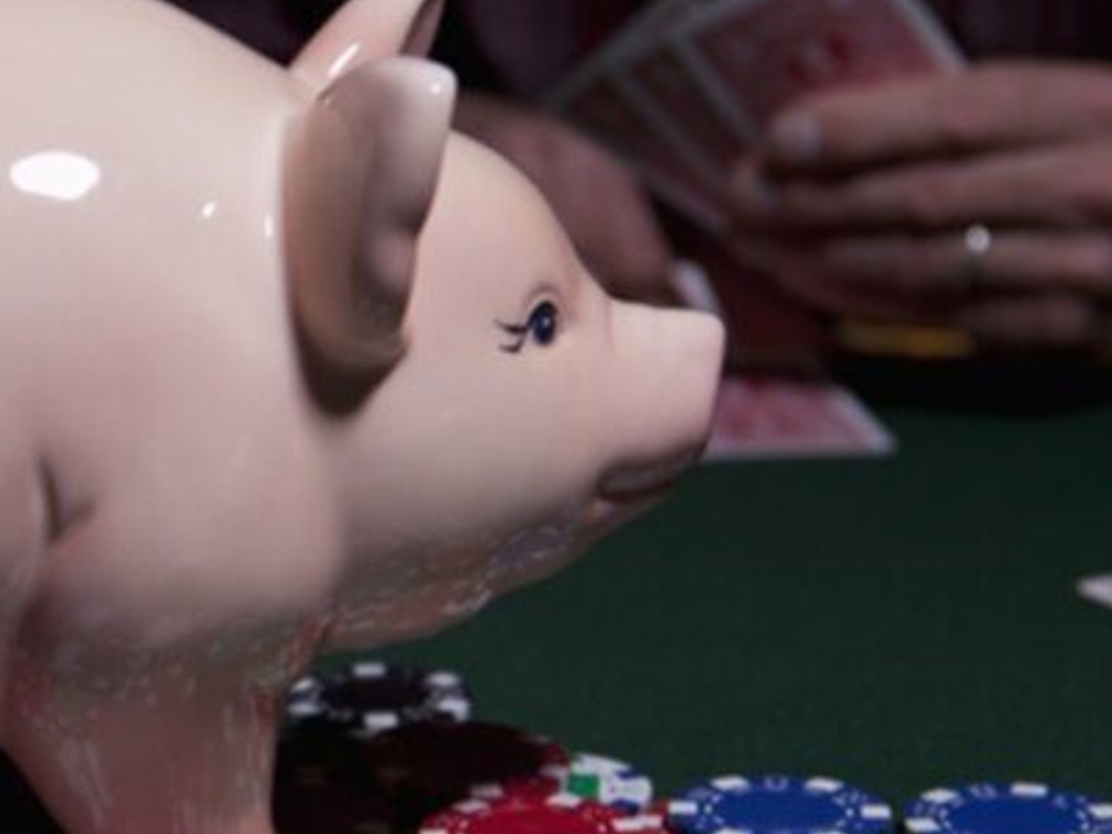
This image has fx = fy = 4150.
The image puts the playing card at (810, 31) at a depth of 111.6 centimetres.
The estimated depth of point (70, 665) from the camera is 63.4 centimetres.
Straight-line distance, the playing card at (810, 31) to point (888, 223): 5.6 centimetres.
The actual distance between point (173, 587) and point (70, 665) is close to 2.1 centimetres.
In this image, point (888, 223) is behind point (535, 293) by roughly 46.2 centimetres.
The range from the camera to point (173, 587) is 62.4 centimetres.
